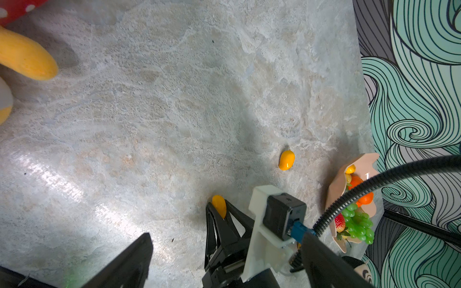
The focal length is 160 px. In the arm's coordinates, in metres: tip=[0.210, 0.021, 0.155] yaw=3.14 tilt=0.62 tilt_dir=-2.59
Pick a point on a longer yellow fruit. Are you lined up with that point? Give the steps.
Longer yellow fruit: at (37, 63)
Going straight down, the gripper lands at: (170, 170)
Gap right in the image ≈ -0.101 m
Gap up in the image ≈ 0.107 m
Image right, in the arm's axes = (cos(yaw), sin(yaw)) = (cos(3.14), sin(3.14)) = (-1.000, 0.002)
Image up, in the arm's axes = (-sin(yaw), cos(yaw)) = (-0.002, -1.000)
Move = gap right × image right + gap up × image up = -0.101 × (-1.000, 0.002) + 0.107 × (-0.002, -1.000) = (0.101, -0.107) m
New position = tip + move = (0.210, 0.021) + (0.101, -0.107) = (0.311, -0.086) m
Length of the move = √(0.101² + (-0.107)²) = 0.147 m
Lined up (within 0.02 m)? 0.147 ≥ 0.02, so no
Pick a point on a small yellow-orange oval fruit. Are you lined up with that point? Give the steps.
Small yellow-orange oval fruit: at (287, 157)
Going straight down, the gripper lands at: (170, 170)
Gap right in the image ≈ 0.217 m
Gap up in the image ≈ -0.005 m, after correcting for the viewing angle (in raw pixels, the point is above the landing spot)
Image right, in the arm's axes = (cos(yaw), sin(yaw)) = (cos(3.14), sin(3.14)) = (-1.000, 0.002)
Image up, in the arm's axes = (-sin(yaw), cos(yaw)) = (-0.002, -1.000)
Move = gap right × image right + gap up × image up = 0.217 × (-1.000, 0.002) + (-0.005) × (-0.002, -1.000) = (-0.217, 0.005) m
New position = tip + move = (0.210, 0.021) + (-0.217, 0.005) = (-0.007, 0.026) m
Length of the move = √((-0.217)² + 0.005²) = 0.217 m
Lined up (within 0.02 m)? 0.217 ≥ 0.02, so no
